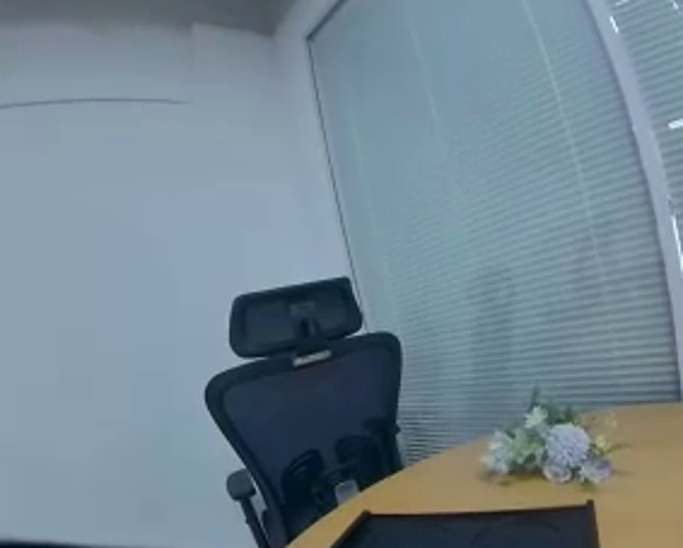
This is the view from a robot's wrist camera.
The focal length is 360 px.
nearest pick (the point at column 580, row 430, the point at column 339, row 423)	point at column 580, row 430
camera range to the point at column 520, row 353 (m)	0.878
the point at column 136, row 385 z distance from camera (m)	1.176
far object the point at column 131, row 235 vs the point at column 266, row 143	point at column 266, row 143
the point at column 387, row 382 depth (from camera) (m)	0.956
